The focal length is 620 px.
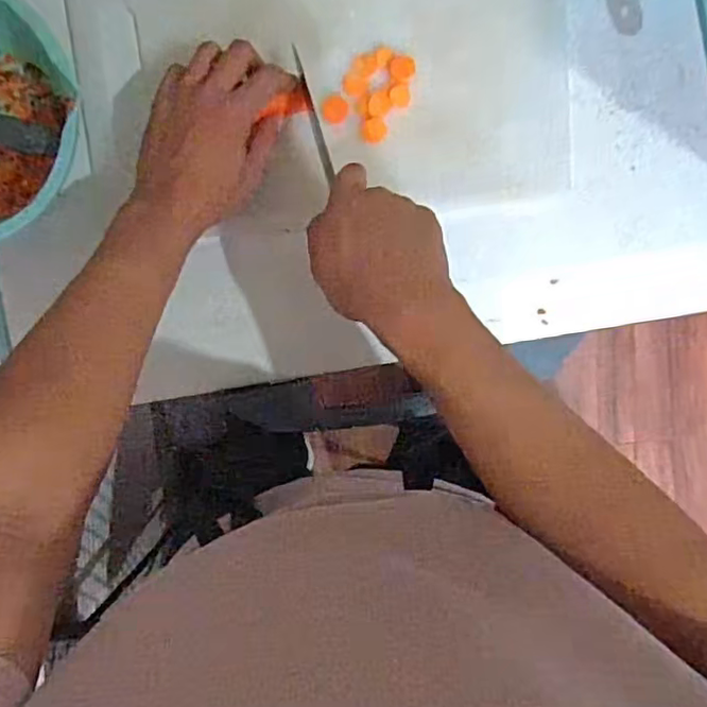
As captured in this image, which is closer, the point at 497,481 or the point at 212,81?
the point at 497,481

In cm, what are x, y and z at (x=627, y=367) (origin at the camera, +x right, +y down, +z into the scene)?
(60.9, 3.5, 144.0)

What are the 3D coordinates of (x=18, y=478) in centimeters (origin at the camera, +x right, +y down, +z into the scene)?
(-16.4, 6.1, 29.0)

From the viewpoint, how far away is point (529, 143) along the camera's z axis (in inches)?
21.11

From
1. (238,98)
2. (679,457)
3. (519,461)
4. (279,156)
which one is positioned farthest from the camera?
(679,457)

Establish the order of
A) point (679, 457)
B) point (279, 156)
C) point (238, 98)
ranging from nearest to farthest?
point (238, 98)
point (279, 156)
point (679, 457)

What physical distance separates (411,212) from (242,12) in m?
0.241

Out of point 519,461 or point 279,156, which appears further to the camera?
point 279,156

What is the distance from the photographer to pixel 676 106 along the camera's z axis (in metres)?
0.551

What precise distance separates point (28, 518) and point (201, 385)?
0.258 m

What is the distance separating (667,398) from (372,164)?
118.1 centimetres

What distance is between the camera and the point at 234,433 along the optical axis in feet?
1.773

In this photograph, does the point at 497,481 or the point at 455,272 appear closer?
the point at 497,481

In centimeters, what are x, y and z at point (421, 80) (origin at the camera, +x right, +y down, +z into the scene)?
(5.4, -22.3, 52.5)

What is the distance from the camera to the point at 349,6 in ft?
1.714

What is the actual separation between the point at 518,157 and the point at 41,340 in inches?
15.77

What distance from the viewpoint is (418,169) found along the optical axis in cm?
53.4

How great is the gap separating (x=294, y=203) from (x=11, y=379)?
29.1 cm

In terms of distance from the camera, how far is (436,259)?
41.8 cm

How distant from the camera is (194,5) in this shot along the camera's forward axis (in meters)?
0.518

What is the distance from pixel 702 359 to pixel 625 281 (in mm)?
1018

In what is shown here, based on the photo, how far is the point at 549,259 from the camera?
0.557 m

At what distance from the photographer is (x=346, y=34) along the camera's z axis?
52.3 centimetres
